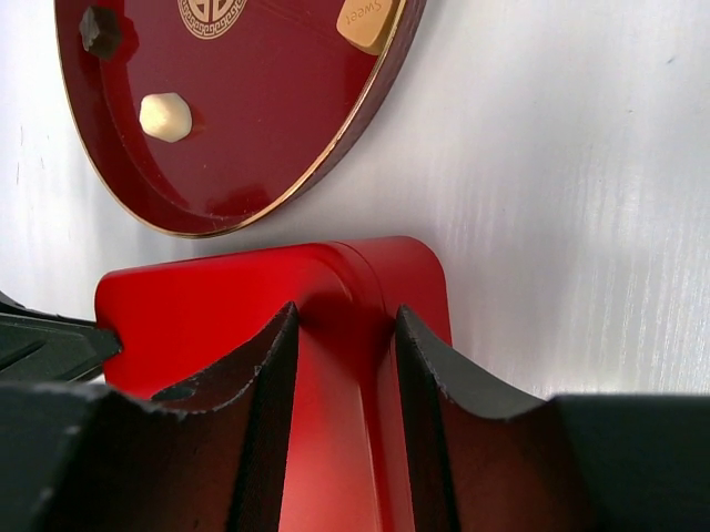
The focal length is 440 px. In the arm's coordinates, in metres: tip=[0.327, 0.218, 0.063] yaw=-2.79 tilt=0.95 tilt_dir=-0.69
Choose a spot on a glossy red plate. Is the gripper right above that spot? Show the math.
Glossy red plate: at (280, 91)
Going straight down, the gripper lands at: (348, 317)
Error right in the image: about -0.080 m
Error up in the image: about 0.101 m
Image right, in the arm's axes = (cos(yaw), sin(yaw)) = (cos(-2.79), sin(-2.79)) = (-0.939, -0.344)
Image up, in the arm's axes = (-sin(yaw), cos(yaw)) = (0.344, -0.939)
Move = error right * image right + error up * image up = -0.080 * (-0.939, -0.344) + 0.101 * (0.344, -0.939) = (0.110, -0.067) m
Target = tip + move = (0.327, 0.218) + (0.110, -0.067) = (0.437, 0.151) m
Distance to move = sqrt(0.110^2 + (-0.067)^2) = 0.129 m
Lined up (within 0.02 m)? 0.129 >= 0.02, so no
